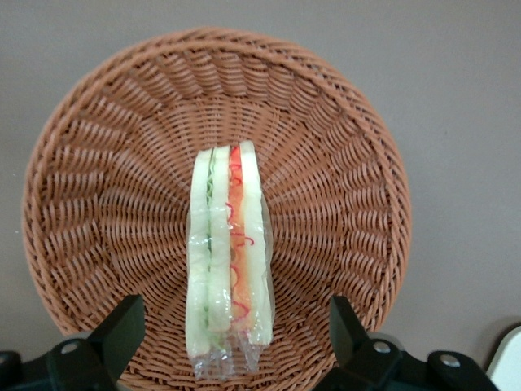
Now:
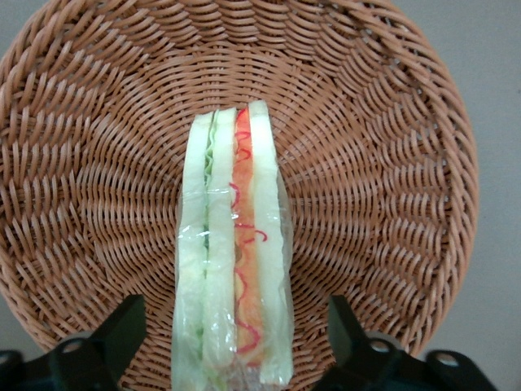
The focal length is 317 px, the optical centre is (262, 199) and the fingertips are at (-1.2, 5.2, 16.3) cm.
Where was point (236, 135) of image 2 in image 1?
[230, 167]
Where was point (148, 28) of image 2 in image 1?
[163, 86]
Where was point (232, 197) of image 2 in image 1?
[228, 213]
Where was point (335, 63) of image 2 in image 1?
[305, 113]
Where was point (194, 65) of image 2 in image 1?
[197, 112]
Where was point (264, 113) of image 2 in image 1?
[251, 150]
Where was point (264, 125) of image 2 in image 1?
[252, 159]
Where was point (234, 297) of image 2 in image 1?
[230, 284]
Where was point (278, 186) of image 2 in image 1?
[262, 205]
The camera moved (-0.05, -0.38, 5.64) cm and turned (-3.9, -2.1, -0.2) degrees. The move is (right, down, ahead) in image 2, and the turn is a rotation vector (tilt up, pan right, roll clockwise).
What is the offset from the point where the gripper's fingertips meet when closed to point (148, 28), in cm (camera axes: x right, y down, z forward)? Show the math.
Same point in image 1: (163, 86)
Lens distortion: small
Corrected for the turn = (163, 86) rotated by (3.9, 2.1, 0.2) degrees = (174, 62)
Parallax in y = 62 − 28 = 34 px
Pixels from centre = 62 − 199 = -137 px
Depth = (focal length × move down − pixels from centre × move ahead) ÷ parallax = (317 × (-0.38) − (-137) × 5.64) ÷ 34 = (-120.46 − (-772.68)) ÷ 34 = 652.22 ÷ 34 = 19.2 cm
Right of the camera ≈ -7.0 cm
Down from the camera ≈ -10.5 cm
From the fingertips = (right, down, depth) − fingertips = (-7.0, -10.5, 19.2) − (-1.2, 5.2, 16.3) = (-5.8, -15.7, 2.9) cm
If I closed now, would that point be between the fingertips? no
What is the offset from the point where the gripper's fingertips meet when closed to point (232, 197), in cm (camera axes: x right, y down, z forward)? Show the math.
Same point in image 1: (228, 213)
Lens distortion: small
Corrected for the turn = (228, 213) rotated by (3.9, 2.1, 0.2) degrees = (240, 191)
Parallax in x = 240 − 232 = 8 px, too small to triangulate
Depth ≈ 14.6 cm
Right of the camera = (x − centre x) × depth ÷ focal length = (232 − 262) × 14.6 ÷ 317 = -1.4 cm
Down from the camera = (y − centre y) × depth ÷ focal length = (197 − 199) × 14.6 ÷ 317 = -0.1 cm
From the fingertips = (right, down, depth) − fingertips = (-1.4, -0.1, 14.6) − (-1.2, 5.2, 16.3) = (-0.2, -5.3, -1.7) cm
If I closed now, would that point be between the fingertips? no
